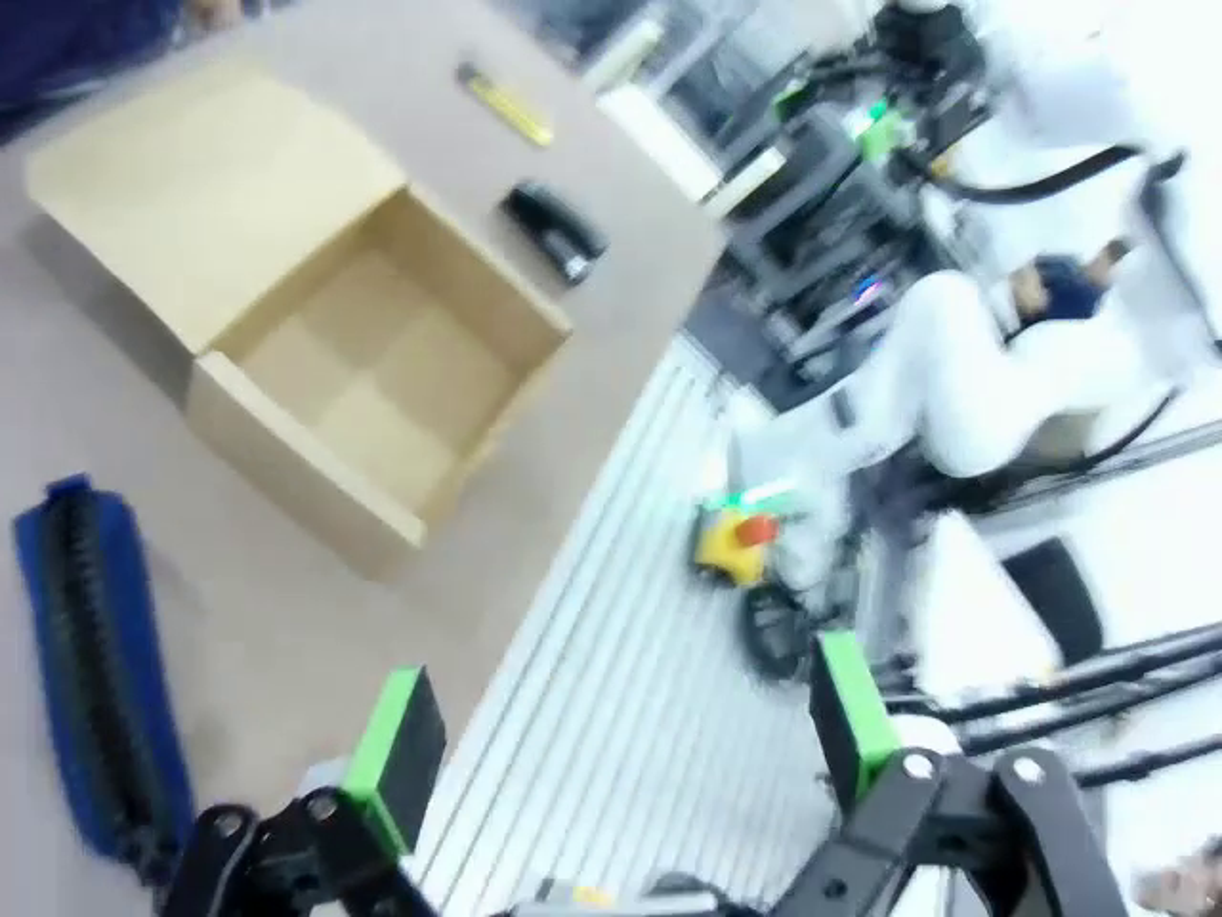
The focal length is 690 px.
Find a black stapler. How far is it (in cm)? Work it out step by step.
Location: (550, 230)
Edge pixels: (535, 245), (574, 210)
Size in the image = √((574 - 535)² + (245 - 210)²) = 52 px
True size ≈ 5.3 cm
Depth = focal length × true size / size in the image = 690 × 5.3 / 52 = 70.3 cm
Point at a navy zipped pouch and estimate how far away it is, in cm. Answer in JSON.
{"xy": [96, 669], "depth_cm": 25.5}
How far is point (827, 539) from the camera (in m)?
1.04
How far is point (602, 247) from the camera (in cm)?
67.9
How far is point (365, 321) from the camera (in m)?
0.54
